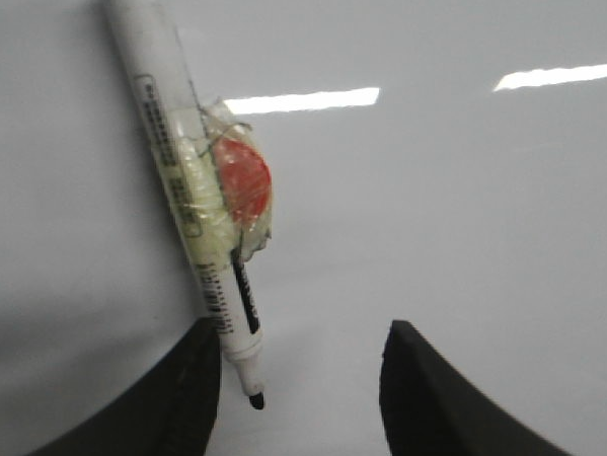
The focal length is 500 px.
The camera's distance to pixel (x=551, y=88) is greater than its distance to the taped marker at (x=199, y=207) by 3.9 cm.
